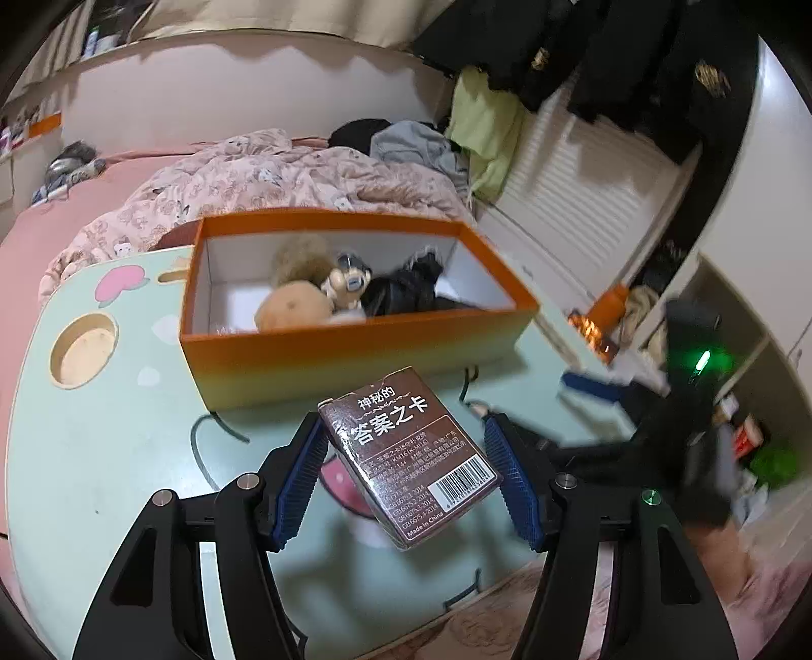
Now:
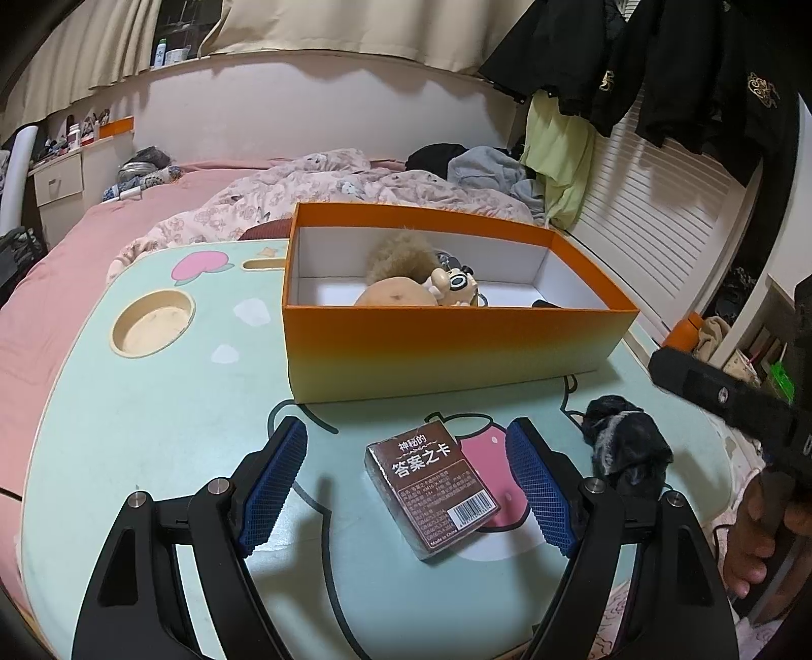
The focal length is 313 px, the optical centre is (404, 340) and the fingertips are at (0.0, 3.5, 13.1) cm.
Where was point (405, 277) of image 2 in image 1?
[304, 281]
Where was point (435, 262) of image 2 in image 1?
[334, 263]
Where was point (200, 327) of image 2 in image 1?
[125, 350]
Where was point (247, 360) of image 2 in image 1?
[167, 380]
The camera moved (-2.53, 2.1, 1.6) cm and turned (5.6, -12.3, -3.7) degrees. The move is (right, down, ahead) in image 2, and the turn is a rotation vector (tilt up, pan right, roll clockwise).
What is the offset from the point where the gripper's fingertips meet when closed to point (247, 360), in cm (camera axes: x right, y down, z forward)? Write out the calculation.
In image 1: (167, 380)
Lens distortion: too large to triangulate
Depth: about 16.6 cm
Right of the camera: about -9.1 cm
Down from the camera: about 1.2 cm
From the fingertips = (right, down, depth) - fingertips = (-9.1, 1.2, 16.6) - (0.0, 3.5, 13.1) = (-9.1, -2.3, 3.5) cm
If I closed now, would that point be between the fingertips? no
